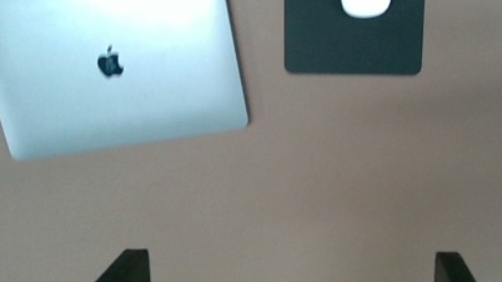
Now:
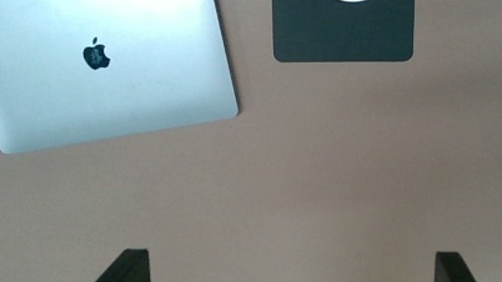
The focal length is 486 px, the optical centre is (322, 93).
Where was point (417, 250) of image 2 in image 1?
[422, 262]
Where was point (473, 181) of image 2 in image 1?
[478, 195]
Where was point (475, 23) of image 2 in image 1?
[482, 39]
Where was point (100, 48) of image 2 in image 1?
[114, 57]
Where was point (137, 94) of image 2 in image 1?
[149, 102]
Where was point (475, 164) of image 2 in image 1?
[480, 178]
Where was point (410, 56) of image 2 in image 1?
[418, 71]
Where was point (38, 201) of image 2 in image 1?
[47, 207]
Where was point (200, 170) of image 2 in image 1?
[209, 179]
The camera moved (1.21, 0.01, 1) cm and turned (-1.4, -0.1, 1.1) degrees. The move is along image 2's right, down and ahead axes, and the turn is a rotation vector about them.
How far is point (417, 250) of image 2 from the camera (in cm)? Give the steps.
In image 1: (422, 262)
Lens distortion: small
Without the rotation = (422, 262) rotated by (1.4, 0.1, -1.1) degrees = (425, 247)
Disparity in x = 425 - 417 = 8 px, too small to triangulate
Estimated depth ≈ 63.8 cm
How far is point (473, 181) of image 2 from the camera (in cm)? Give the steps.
In image 1: (478, 195)
Lens distortion: small
Without the rotation = (478, 195) rotated by (1.4, 0.1, -1.1) degrees = (480, 180)
Disparity in x = 480 - 473 = 7 px, too small to triangulate
Estimated depth ≈ 61.5 cm
